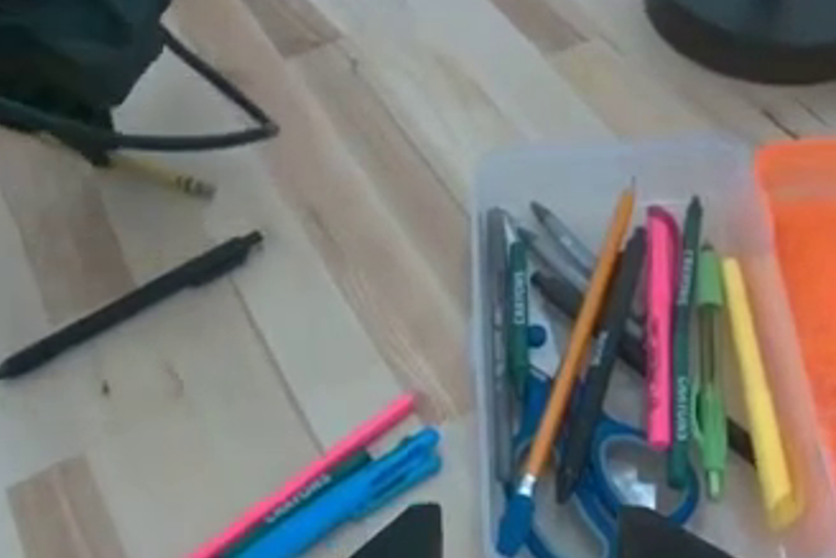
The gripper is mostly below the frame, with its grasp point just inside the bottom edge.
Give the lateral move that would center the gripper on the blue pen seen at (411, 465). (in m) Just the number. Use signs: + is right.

-0.028

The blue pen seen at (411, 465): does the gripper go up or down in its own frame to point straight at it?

down

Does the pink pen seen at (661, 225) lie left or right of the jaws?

right

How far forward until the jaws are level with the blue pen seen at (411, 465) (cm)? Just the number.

22.5

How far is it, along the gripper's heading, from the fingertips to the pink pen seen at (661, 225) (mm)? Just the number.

306

